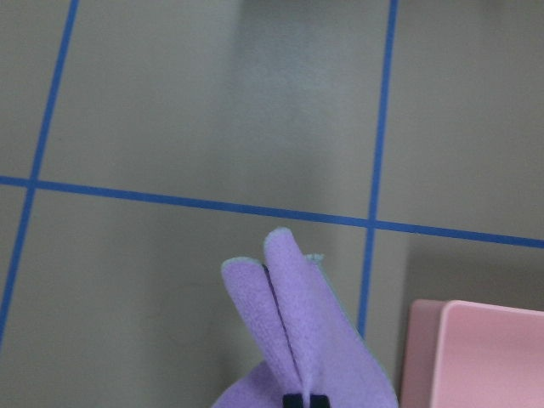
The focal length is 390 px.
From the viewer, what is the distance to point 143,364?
434 millimetres

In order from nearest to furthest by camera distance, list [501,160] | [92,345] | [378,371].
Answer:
[378,371] → [92,345] → [501,160]

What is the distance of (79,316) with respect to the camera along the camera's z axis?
0.439m

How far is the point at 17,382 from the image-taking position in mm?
428

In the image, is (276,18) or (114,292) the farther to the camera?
(276,18)

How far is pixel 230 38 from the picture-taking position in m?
0.488

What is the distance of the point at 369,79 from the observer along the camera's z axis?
485 millimetres

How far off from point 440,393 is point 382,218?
20.4cm

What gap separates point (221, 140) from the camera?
47.0 cm

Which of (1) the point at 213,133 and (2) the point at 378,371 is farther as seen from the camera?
(1) the point at 213,133

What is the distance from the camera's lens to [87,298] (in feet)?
1.450

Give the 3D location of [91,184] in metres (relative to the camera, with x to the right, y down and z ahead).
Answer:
(-0.212, -0.022, 0.460)

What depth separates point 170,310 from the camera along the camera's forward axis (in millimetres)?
443

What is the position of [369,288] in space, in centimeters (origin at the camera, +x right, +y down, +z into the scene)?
(11.1, 9.9, 45.2)

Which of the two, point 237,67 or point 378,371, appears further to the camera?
point 237,67

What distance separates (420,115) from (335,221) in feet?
0.554

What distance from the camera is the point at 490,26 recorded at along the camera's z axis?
499 millimetres

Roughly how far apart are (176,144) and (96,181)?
0.335 feet

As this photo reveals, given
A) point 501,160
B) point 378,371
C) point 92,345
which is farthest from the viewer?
point 501,160

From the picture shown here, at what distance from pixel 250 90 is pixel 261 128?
1.97 inches

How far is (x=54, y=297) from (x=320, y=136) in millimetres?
356

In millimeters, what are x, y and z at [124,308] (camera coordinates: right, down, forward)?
(-167, 119, 442)

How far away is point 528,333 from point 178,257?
40.8 centimetres
